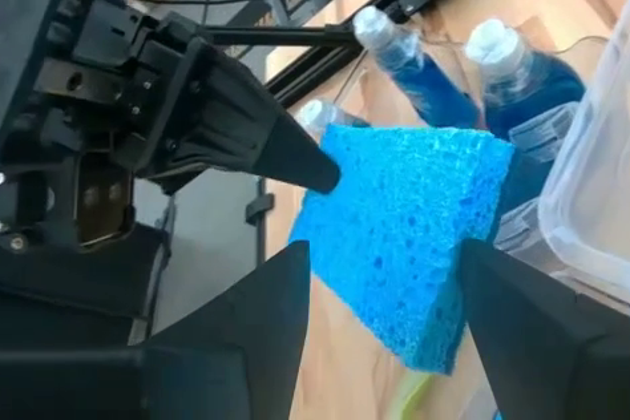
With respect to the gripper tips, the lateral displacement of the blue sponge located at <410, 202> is 1 cm to the right.
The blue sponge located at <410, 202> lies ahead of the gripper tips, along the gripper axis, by 4 cm.
